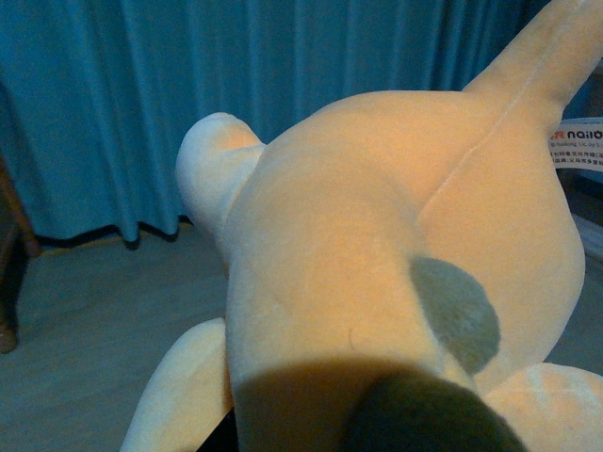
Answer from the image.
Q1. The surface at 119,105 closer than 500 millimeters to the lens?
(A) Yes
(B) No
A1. B

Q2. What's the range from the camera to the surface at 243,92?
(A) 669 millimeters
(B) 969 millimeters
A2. B

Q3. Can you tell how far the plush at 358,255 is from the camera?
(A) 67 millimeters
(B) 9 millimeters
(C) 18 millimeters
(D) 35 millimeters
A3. A

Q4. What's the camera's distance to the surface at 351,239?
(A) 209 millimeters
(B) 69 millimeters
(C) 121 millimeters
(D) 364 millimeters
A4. B

